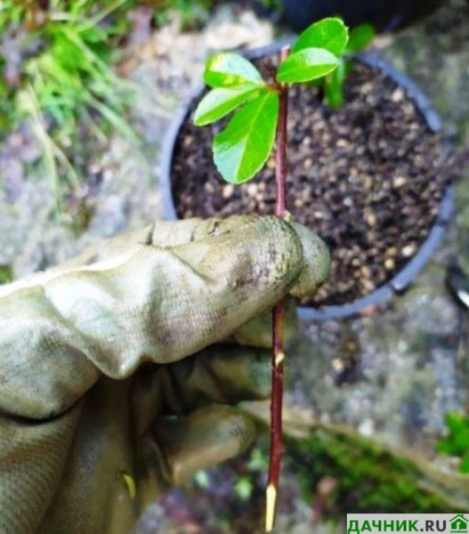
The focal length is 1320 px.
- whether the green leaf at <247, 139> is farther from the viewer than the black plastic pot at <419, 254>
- no
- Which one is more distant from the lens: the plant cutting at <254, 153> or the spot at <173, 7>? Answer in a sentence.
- As for the plant cutting at <254, 153> and the spot at <173, 7>, the farther away is the spot at <173, 7>.
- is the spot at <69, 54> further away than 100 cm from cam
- no
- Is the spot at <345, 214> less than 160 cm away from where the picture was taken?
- yes
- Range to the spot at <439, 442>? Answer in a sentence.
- The distance between the lens and the spot at <439, 442> is 66.3 cm.
